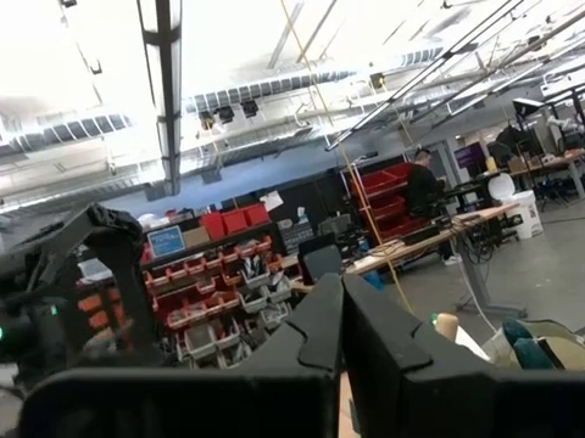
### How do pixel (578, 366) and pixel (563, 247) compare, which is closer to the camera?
pixel (578, 366)

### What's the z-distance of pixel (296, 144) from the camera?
5.04m

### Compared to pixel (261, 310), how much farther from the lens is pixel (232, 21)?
0.89m

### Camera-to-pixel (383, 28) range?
4.19m

